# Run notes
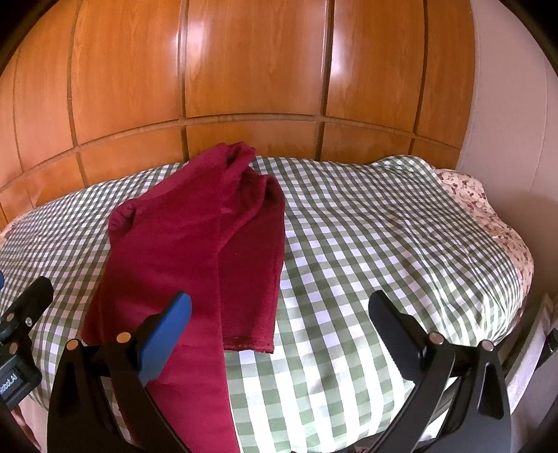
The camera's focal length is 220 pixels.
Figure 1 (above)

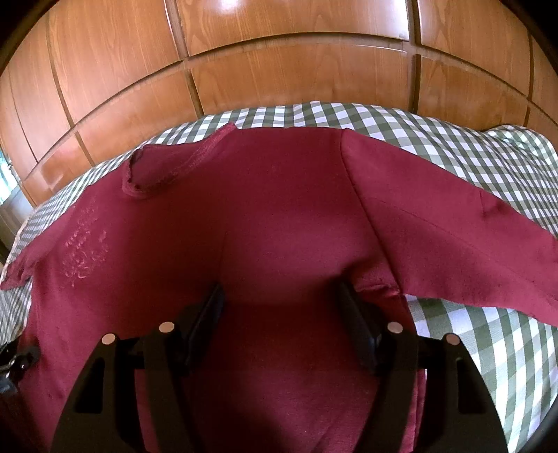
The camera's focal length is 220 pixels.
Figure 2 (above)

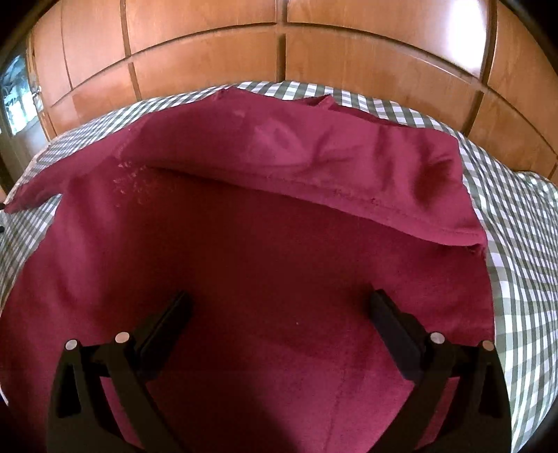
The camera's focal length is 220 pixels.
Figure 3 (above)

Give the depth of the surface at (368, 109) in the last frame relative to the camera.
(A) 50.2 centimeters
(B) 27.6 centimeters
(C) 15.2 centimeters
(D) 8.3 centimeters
(B)
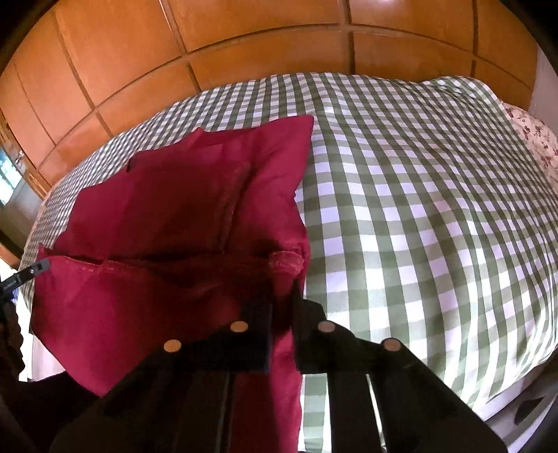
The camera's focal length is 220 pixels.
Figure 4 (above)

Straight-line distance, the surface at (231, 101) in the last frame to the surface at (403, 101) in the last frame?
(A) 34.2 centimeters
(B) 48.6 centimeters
(A)
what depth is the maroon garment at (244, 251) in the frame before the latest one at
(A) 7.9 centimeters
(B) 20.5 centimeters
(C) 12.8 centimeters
(C)
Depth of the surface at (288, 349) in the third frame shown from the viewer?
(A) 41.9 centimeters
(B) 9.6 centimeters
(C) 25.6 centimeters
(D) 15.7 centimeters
(B)
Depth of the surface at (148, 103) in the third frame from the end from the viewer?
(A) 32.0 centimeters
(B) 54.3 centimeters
(A)
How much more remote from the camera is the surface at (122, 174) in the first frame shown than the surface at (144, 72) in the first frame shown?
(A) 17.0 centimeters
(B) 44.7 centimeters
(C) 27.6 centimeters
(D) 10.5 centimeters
(A)
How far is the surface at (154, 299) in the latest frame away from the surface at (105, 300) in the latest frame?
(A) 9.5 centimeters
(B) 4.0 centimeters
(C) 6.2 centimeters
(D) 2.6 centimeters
(C)
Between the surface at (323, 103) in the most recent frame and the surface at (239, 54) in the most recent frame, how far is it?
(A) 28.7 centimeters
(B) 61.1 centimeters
(A)
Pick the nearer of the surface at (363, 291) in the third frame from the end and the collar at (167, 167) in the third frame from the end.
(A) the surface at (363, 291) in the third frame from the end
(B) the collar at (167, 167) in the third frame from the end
(A)
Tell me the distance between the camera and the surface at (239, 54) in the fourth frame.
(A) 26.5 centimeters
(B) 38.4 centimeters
(B)
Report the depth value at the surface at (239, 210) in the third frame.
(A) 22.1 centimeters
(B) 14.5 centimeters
(B)
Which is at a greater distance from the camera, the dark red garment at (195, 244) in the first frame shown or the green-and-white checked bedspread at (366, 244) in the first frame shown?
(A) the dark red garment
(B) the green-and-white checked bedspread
(B)
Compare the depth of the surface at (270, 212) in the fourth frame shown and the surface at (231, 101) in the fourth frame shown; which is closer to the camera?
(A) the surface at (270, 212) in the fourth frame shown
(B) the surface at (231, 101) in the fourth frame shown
(A)
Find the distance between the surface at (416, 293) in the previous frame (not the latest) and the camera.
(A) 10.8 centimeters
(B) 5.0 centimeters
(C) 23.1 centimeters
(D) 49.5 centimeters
(A)
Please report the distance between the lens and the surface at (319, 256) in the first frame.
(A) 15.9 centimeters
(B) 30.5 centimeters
(B)
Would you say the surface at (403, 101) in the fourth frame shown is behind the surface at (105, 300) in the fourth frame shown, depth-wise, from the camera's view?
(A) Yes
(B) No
(A)
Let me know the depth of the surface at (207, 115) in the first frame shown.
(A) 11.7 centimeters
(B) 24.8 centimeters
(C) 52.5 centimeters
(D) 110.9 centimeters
(C)
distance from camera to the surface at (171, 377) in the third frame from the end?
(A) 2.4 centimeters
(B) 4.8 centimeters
(B)
